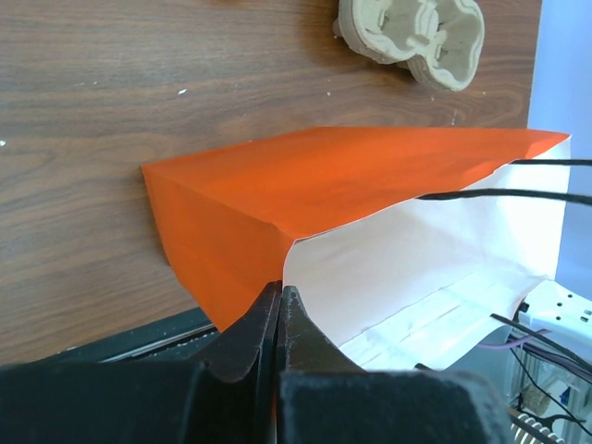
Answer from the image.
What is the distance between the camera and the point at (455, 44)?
471 millimetres
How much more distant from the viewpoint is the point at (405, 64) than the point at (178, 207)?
209 millimetres
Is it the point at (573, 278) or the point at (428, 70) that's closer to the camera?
the point at (428, 70)
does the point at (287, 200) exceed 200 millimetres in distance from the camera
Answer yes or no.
no
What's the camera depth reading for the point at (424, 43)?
415 millimetres
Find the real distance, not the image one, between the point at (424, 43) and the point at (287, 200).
348 millimetres
